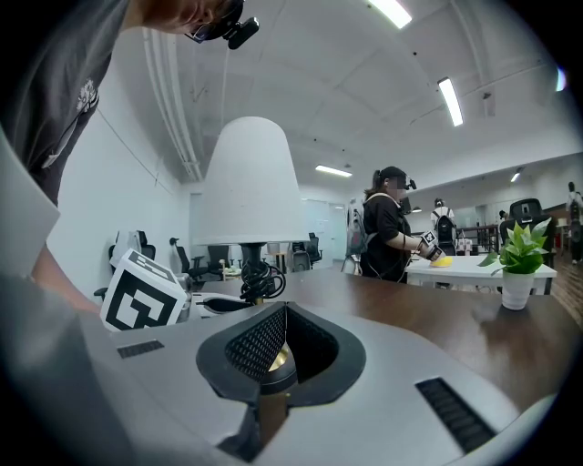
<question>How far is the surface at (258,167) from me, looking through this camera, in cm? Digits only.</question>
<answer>13.5</answer>
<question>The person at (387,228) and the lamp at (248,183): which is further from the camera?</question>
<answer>person</answer>
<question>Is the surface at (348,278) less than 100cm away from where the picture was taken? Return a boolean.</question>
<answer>true</answer>
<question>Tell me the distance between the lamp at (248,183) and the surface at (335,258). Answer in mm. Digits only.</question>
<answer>4921</answer>
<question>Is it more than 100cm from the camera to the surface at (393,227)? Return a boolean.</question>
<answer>false</answer>
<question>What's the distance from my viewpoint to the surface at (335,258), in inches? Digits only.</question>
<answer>183.8</answer>
